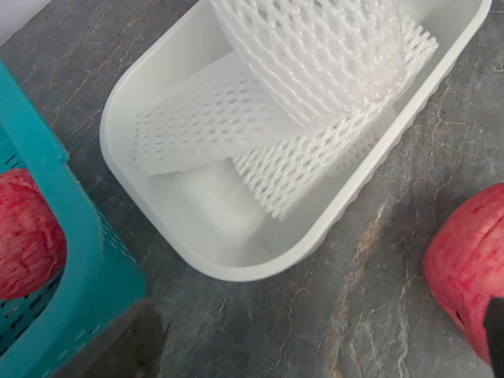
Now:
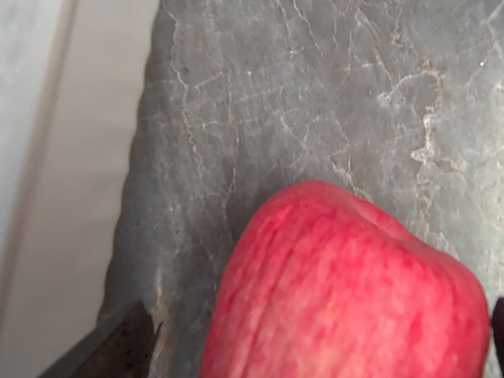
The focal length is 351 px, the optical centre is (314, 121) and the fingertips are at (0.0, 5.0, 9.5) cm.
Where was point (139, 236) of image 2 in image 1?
[380, 180]
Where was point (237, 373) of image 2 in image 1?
[485, 229]
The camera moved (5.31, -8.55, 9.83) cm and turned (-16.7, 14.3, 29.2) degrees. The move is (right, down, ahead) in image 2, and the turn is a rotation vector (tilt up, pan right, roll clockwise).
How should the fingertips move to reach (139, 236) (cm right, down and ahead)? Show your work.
In image 1: (380, 180)
Lens distortion: small
Corrected for the turn = (380, 180) rotated by (16.7, -14.3, -29.2) degrees = (289, 63)
Disparity in y = 63 - 236 = -173 px
Pixels from centre = 63 - 121 = -58 px
Depth = (focal length * move down - pixels from centre * move ahead) / disparity = (351 * (-8.55) - (-58) * 9.83) / (-173) = (-3001.05 - (-570.14)) / (-173) = -2430.91 / (-173) = 14.1 cm
Right of the camera ~ -7.0 cm
Down from the camera ~ 4.3 cm
From the fingertips = (right, down, depth) - fingertips = (-7.0, 4.3, 14.1) - (0.0, 5.0, 9.5) = (-7.0, -0.7, 4.6) cm
Is that point where the fingertips would close? no
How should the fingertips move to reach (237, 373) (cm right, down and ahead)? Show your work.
In image 1: (485, 229)
Lens distortion: small
Corrected for the turn = (485, 229) rotated by (16.7, -14.3, -29.2) degrees = (391, 57)
Disparity in y = 57 - 373 = -316 px
Pixels from centre = 57 - 121 = -64 px
Depth = (focal length * move down - pixels from centre * move ahead) / disparity = (351 * (-8.55) - (-64) * 9.83) / (-316) = (-3001.05 - (-629.12)) / (-316) = -2371.93 / (-316) = 7.5 cm
Right of the camera ~ -1.7 cm
Down from the camera ~ 5.1 cm
From the fingertips = (right, down, depth) - fingertips = (-1.7, 5.1, 7.5) - (0.0, 5.0, 9.5) = (-1.7, 0.1, -2.0) cm
Is that point where the fingertips would close? yes
